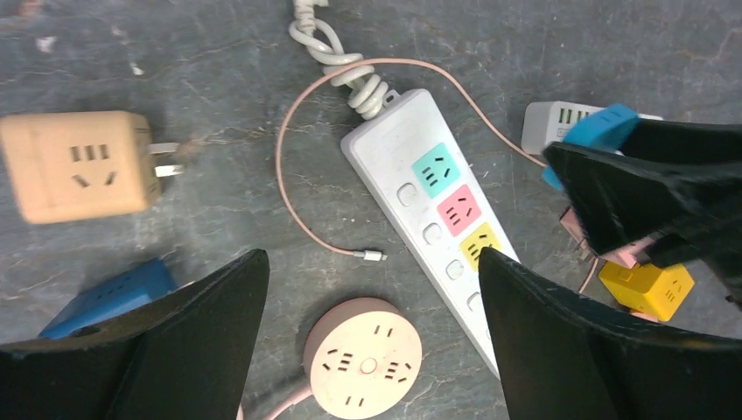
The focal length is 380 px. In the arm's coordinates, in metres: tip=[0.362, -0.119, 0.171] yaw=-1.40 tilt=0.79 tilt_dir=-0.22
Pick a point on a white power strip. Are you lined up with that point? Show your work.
White power strip: at (402, 152)
Spot straight below the gripper: (299, 203)
Offset right in the picture ≈ 0.075 m
Offset up in the picture ≈ 0.039 m
Picture right, in the arm's axes = (cos(yaw), sin(yaw)) = (cos(-1.40), sin(-1.40)) = (0.170, -0.985)
Picture up, in the arm's axes = (-sin(yaw), cos(yaw)) = (0.985, 0.170)
Move = offset right * picture right + offset up * picture up = 0.075 * (0.170, -0.985) + 0.039 * (0.985, 0.170) = (0.051, -0.067) m
Goal = tip + move = (0.362, -0.119) + (0.051, -0.067) = (0.413, -0.186) m
Distance to move = sqrt(0.051^2 + (-0.067)^2) = 0.084 m
Lined up (within 0.02 m)? 0.084 >= 0.02, so no
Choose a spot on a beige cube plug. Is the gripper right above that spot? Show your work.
Beige cube plug: at (78, 157)
Spot straight below the gripper: (299, 203)
Offset right in the picture ≈ -0.124 m
Offset up in the picture ≈ 0.039 m
Picture right, in the arm's axes = (cos(yaw), sin(yaw)) = (cos(-1.40), sin(-1.40)) = (0.170, -0.985)
Picture up, in the arm's axes = (-sin(yaw), cos(yaw)) = (0.985, 0.170)
Move = offset right * picture right + offset up * picture up = -0.124 * (0.170, -0.985) + 0.039 * (0.985, 0.170) = (0.017, 0.129) m
Goal = tip + move = (0.362, -0.119) + (0.017, 0.129) = (0.379, 0.010) m
Distance to move = sqrt(0.017^2 + 0.129^2) = 0.130 m
Lined up (within 0.02 m)? 0.130 >= 0.02, so no
